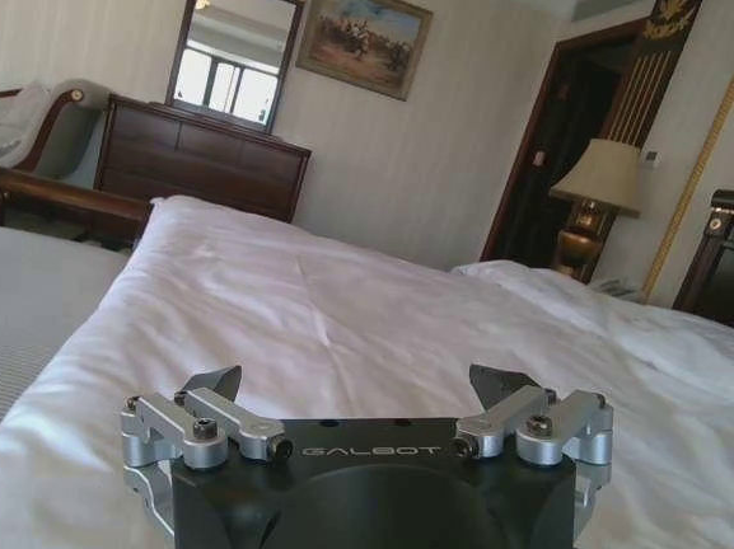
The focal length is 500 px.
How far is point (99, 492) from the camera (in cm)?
31.8
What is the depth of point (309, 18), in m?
3.230
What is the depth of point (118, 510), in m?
0.308
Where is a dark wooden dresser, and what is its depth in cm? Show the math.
Location: (162, 151)
Edges: (103, 142), (302, 182)
Size in pixels = √((302 - 103)² + (182 - 142)²) = 203 px
Physical size ≈ 113.0 cm
Distance = focal length · physical size / size in pixels = 500 · 113.0 / 203 = 278.3 cm
